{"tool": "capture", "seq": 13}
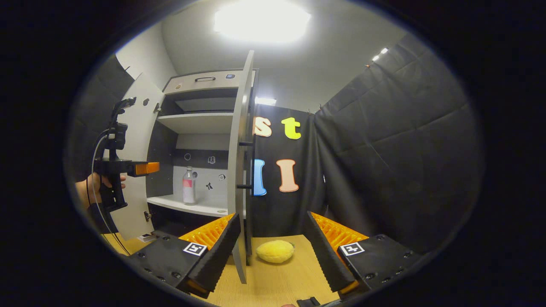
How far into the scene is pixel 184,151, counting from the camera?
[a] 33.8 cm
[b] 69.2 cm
[b] 69.2 cm
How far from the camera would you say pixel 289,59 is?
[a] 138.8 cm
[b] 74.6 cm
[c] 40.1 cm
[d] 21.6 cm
[a] 138.8 cm
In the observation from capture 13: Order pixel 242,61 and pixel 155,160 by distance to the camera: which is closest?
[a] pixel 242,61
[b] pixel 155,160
[b] pixel 155,160
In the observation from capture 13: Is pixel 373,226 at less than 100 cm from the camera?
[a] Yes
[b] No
[a] Yes
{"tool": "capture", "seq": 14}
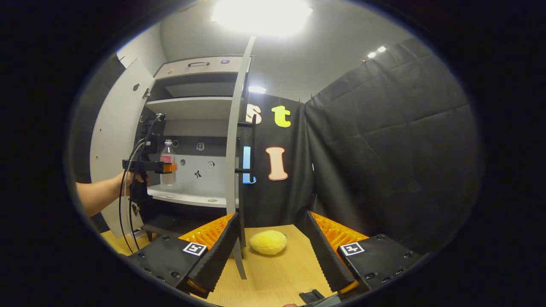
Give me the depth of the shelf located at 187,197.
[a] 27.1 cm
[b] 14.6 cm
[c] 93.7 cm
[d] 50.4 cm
[d] 50.4 cm
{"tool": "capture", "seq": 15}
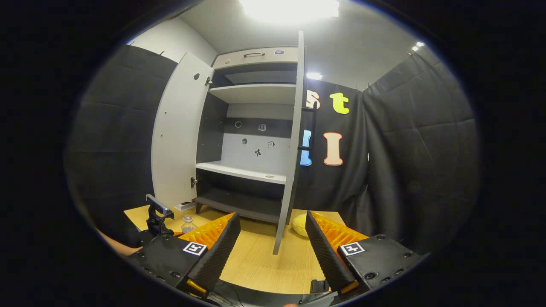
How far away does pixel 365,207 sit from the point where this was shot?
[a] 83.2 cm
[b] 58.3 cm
[a] 83.2 cm
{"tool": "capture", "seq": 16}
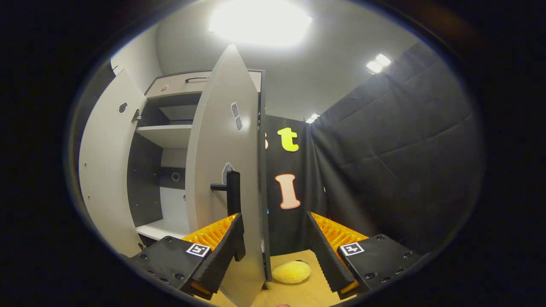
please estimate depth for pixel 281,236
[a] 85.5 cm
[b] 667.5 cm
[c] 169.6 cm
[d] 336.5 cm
[a] 85.5 cm
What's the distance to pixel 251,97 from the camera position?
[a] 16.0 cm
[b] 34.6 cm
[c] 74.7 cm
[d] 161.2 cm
[b] 34.6 cm
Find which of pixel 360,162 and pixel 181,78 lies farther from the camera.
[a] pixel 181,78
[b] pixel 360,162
[b] pixel 360,162
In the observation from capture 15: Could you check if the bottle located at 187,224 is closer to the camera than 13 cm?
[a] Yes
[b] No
[b] No
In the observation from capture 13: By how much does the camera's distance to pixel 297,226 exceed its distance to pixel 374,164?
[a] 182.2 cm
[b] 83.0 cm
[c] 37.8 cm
[c] 37.8 cm
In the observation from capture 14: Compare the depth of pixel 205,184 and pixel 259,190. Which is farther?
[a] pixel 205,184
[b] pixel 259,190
[b] pixel 259,190
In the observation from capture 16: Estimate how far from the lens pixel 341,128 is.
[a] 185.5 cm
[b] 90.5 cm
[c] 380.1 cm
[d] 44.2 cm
[b] 90.5 cm
